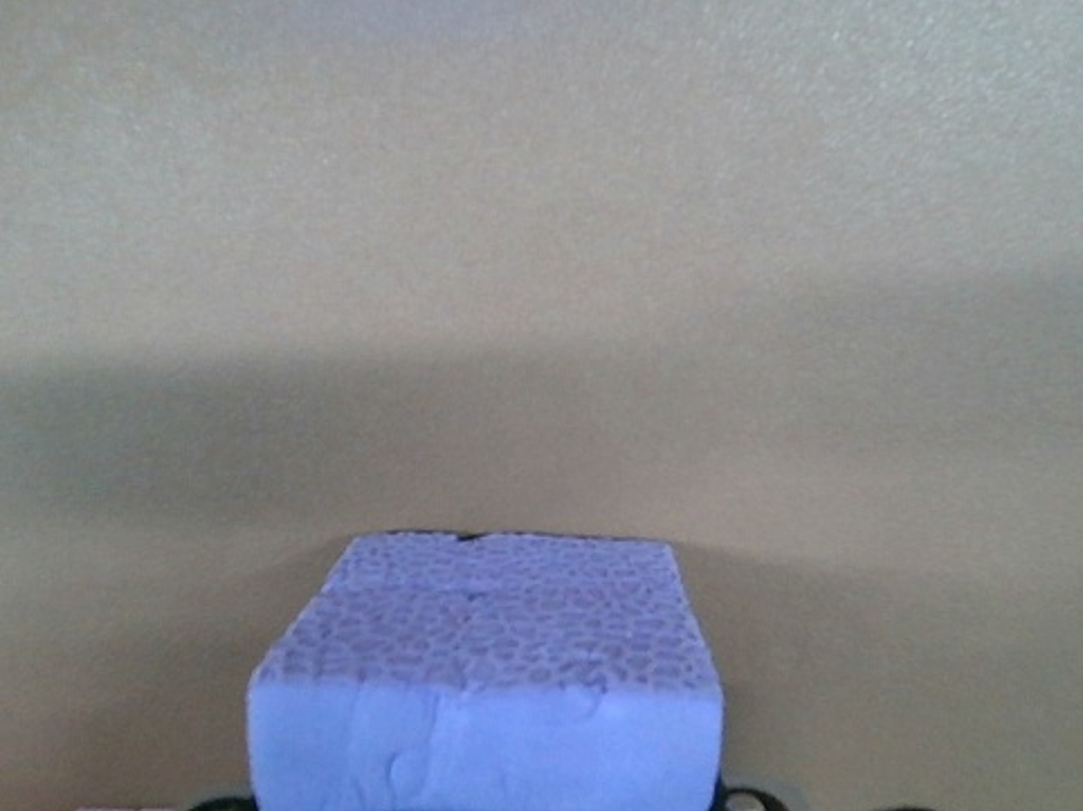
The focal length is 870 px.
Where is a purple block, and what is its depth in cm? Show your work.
Pixel: (490, 679)
Edge pixels: (250, 685), (715, 676)
Size in the image = √((715 - 250)² + (685 - 676)²) = 465 px
Actual size ≈ 5.4 cm
Depth = focal length × actual size / size in the image = 870 × 5.4 / 465 = 10.1 cm
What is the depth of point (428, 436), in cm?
15.7
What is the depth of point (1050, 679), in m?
0.16
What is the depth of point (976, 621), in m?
0.16
